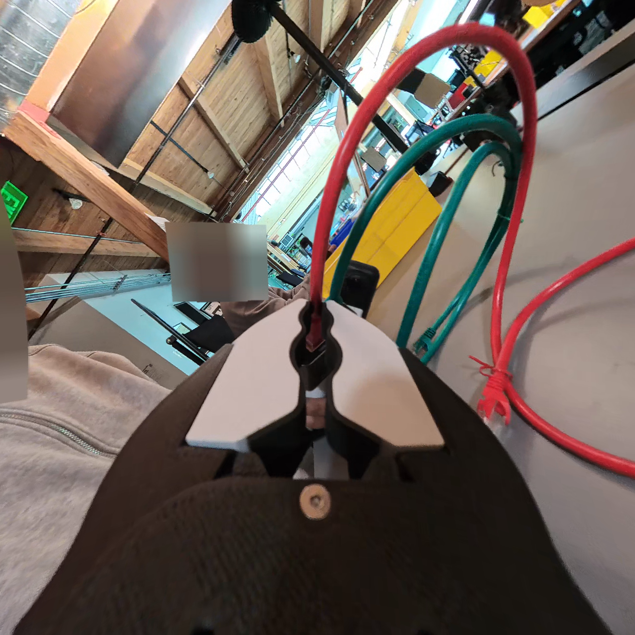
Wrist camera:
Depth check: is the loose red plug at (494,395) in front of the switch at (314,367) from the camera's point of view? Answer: yep
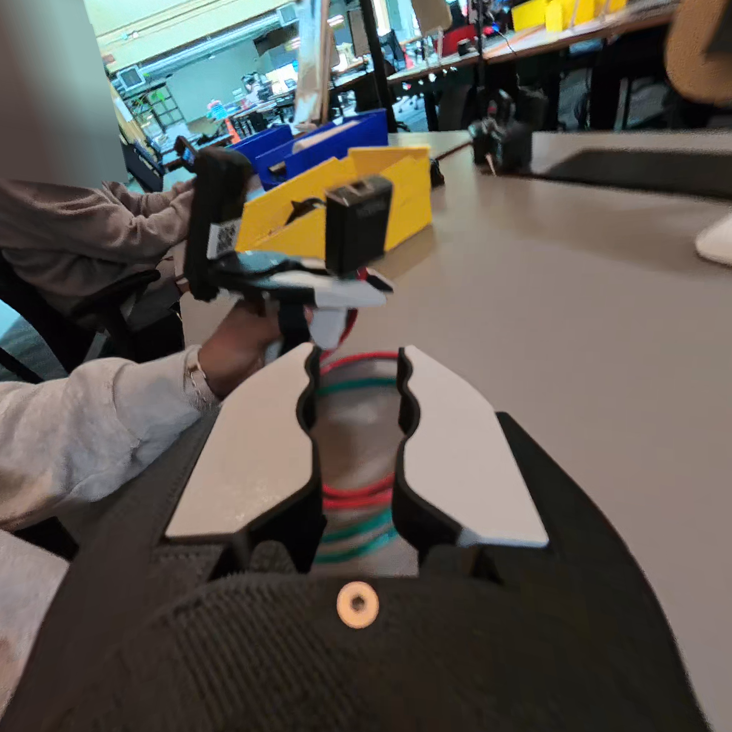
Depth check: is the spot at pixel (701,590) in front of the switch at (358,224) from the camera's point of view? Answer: yep
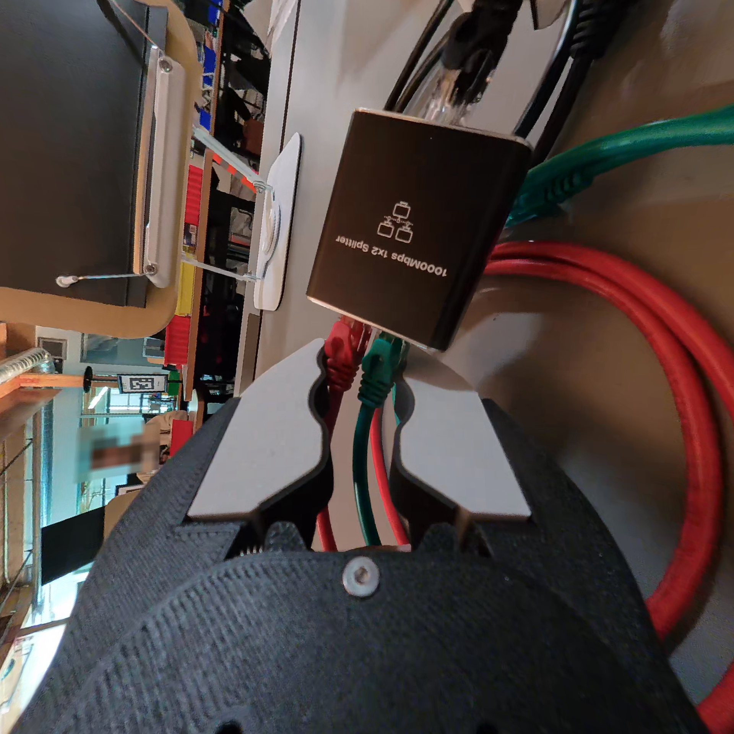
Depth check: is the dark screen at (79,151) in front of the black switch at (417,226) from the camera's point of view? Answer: nope
